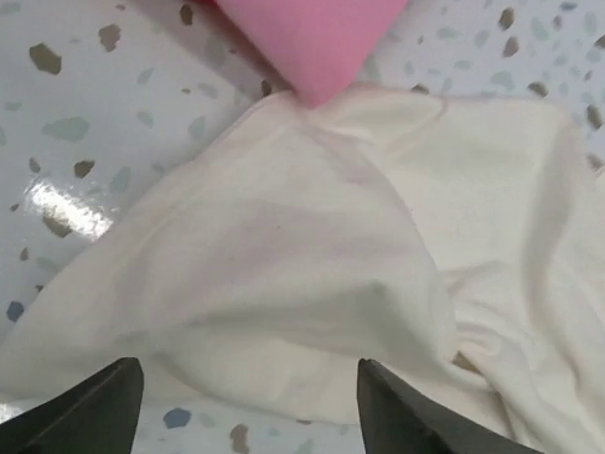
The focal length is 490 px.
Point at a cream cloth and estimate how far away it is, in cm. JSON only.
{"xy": [444, 241], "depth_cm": 34.6}
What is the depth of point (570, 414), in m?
0.357
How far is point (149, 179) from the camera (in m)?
0.285
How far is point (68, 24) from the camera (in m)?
0.276
